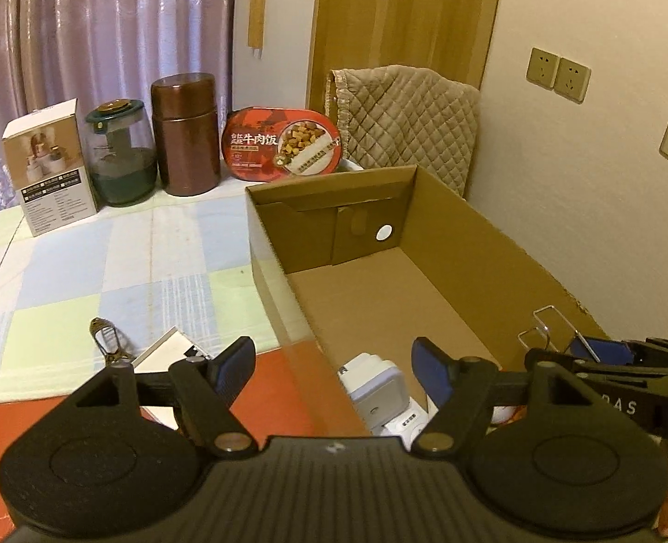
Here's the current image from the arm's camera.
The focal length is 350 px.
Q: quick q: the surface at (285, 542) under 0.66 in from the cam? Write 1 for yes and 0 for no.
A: 0
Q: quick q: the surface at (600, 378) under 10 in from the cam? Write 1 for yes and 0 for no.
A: 1
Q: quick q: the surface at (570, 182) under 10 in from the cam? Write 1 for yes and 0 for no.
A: 0
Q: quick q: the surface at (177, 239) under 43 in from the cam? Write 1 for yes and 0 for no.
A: 1
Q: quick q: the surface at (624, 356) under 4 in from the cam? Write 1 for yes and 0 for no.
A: 0
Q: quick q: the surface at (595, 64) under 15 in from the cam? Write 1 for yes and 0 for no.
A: 0
